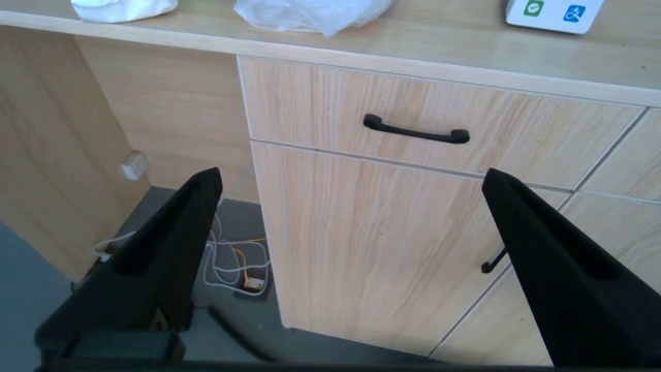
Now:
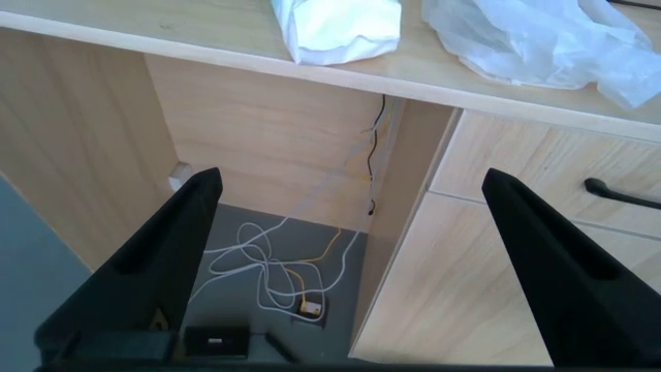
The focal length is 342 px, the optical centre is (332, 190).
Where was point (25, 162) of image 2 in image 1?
out of view
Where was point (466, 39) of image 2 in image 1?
out of view
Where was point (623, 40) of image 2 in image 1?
out of view
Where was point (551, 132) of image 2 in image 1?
[311, 71]
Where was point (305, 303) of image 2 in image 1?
[248, 279]
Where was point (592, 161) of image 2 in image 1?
[359, 97]
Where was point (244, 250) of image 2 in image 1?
hidden
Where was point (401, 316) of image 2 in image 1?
[299, 276]
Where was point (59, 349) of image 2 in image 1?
on the gripper
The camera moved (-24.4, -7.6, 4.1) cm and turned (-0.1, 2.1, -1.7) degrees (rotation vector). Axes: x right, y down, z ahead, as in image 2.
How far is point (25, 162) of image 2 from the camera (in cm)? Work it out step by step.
Match in image 1: out of view, so can't triangulate
Depth by eye ≈ 66.4 cm
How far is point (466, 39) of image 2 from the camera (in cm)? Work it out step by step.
Match in image 1: out of view, so can't triangulate
Depth by eye ≈ 33.5 cm
